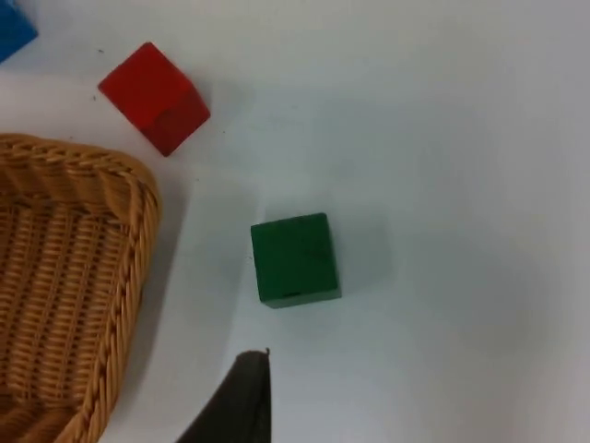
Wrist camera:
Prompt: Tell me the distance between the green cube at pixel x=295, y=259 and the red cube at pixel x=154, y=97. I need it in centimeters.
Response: distance from the green cube at pixel x=295, y=259 to the red cube at pixel x=154, y=97 is roughly 14.7 cm

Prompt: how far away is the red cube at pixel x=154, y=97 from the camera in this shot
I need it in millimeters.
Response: Along the camera's viewing axis, the red cube at pixel x=154, y=97 is 377 mm out.

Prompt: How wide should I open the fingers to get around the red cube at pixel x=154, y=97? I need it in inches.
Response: The real-world width of the red cube at pixel x=154, y=97 is close to 2.6 in.

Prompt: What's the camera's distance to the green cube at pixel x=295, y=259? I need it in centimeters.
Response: Measured from the camera, the green cube at pixel x=295, y=259 is 34.2 cm away.

